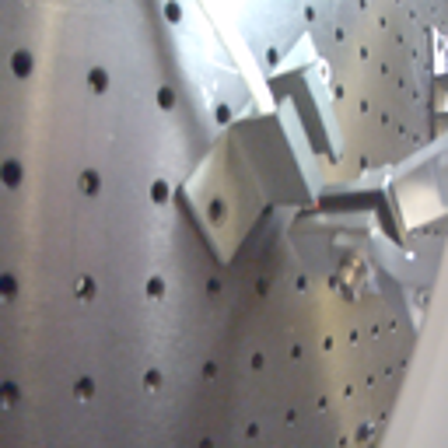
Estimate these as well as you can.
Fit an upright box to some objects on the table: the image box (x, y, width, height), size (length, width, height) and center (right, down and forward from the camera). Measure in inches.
gray metal bracket: [182, 35, 161, 227]; [3.5, 1.2, 1.1]; [1.0, -1.1, 5.5] in

